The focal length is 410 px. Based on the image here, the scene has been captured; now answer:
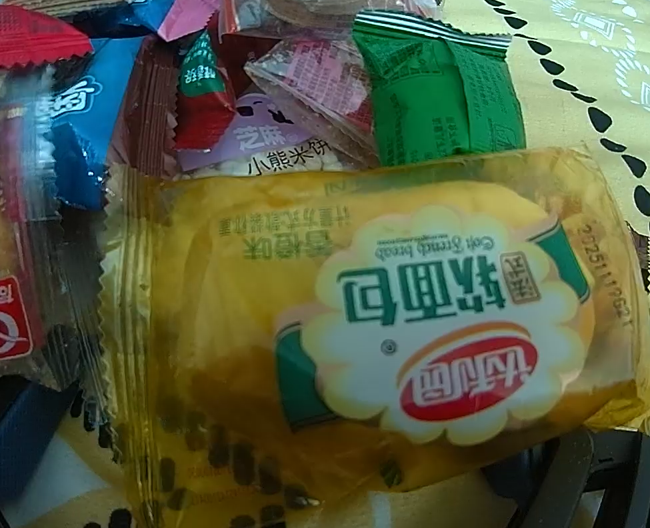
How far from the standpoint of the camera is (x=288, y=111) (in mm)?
113

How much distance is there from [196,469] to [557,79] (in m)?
0.249

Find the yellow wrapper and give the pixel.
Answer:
[381,304]

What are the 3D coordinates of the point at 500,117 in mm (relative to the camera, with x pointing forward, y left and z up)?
(93, -46, 35)

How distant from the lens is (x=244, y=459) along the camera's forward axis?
0.064 m

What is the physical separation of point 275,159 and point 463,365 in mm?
87

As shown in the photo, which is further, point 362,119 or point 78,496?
point 362,119

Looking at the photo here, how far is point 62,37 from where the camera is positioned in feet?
0.228

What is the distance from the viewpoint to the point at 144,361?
64mm

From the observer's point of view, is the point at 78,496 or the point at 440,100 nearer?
the point at 78,496

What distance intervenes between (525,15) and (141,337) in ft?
1.063

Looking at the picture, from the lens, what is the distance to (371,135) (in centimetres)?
11.2

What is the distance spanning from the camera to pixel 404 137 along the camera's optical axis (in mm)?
96

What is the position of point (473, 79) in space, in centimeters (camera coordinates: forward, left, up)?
(9.4, -4.0, 4.6)

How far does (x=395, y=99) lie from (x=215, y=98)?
0.163 feet

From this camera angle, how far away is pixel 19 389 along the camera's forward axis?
2.56 inches

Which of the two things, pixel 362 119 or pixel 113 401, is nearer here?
pixel 113 401

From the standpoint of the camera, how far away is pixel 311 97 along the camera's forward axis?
10.7 cm
